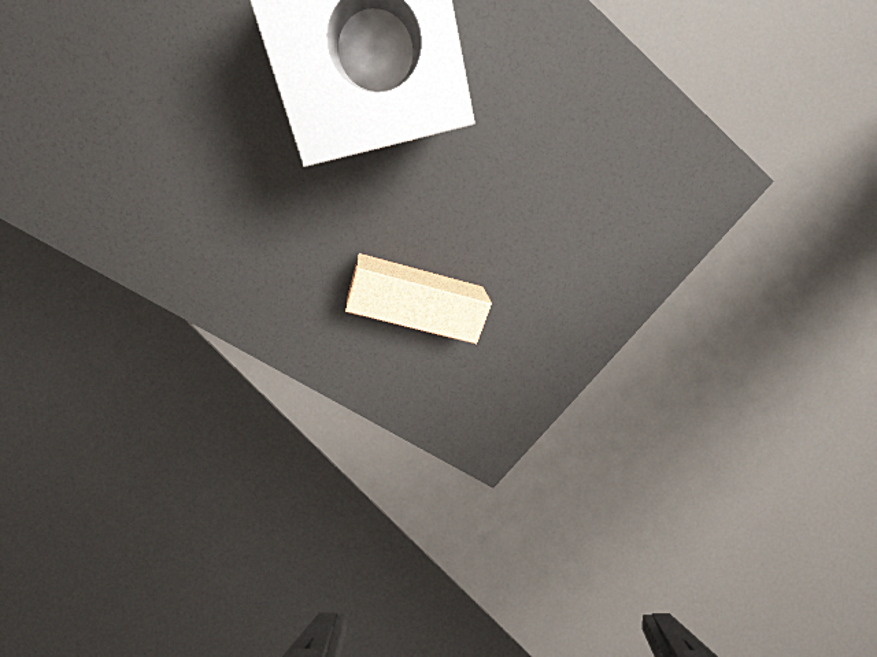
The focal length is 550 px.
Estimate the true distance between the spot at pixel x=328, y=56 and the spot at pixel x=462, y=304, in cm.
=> 13.0
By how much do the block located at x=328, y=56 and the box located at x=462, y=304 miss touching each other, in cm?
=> 5.5
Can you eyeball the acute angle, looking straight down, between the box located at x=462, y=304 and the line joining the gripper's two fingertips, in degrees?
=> 18
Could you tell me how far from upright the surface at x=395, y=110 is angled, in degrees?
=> 90
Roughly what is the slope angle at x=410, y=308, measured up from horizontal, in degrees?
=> 0
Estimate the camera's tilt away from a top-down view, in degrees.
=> 24
